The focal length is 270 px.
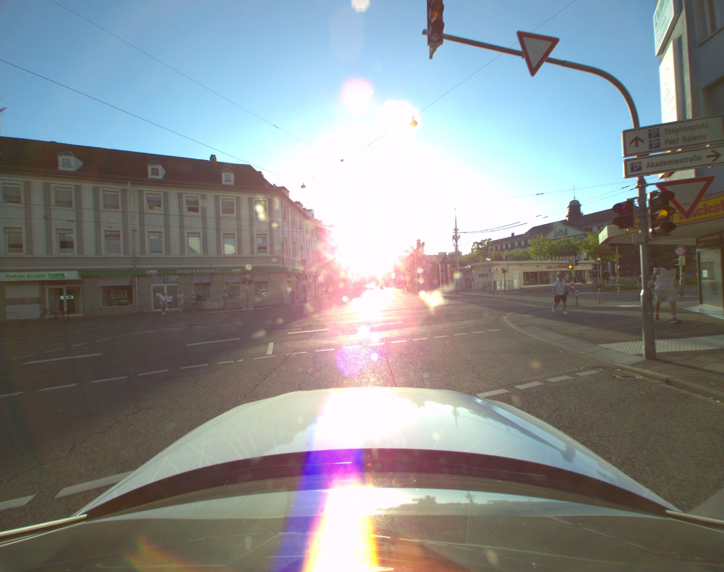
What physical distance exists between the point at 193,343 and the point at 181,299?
17.1m

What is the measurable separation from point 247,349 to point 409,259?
4549 centimetres

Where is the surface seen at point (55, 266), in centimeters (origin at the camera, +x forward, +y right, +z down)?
(2118, -2438, -142)

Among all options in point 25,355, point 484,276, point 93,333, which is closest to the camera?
point 25,355

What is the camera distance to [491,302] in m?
18.8

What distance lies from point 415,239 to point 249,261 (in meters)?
25.7

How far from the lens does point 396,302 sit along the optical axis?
22.0 m

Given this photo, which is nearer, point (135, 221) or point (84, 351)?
point (84, 351)

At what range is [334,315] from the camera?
14.2m

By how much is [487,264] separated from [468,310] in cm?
2635

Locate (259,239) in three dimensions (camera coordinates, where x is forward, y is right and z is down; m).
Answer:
(26.83, -10.66, -4.38)

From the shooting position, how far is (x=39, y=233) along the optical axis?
20.9 metres

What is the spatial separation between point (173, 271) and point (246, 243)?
6.47 meters

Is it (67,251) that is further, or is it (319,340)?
(67,251)

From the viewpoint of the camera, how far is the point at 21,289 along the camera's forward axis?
807 inches

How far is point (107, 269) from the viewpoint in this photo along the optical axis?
22296 mm

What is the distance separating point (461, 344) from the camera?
6.77 m

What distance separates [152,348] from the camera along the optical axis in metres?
8.05

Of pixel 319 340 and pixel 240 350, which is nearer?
pixel 240 350

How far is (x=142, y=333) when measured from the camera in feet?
35.9

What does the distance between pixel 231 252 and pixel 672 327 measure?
93.5ft

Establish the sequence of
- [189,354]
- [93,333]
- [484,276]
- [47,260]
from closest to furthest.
[189,354] → [93,333] → [47,260] → [484,276]

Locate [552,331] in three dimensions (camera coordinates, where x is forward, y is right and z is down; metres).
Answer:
(7.96, 5.45, 1.37)
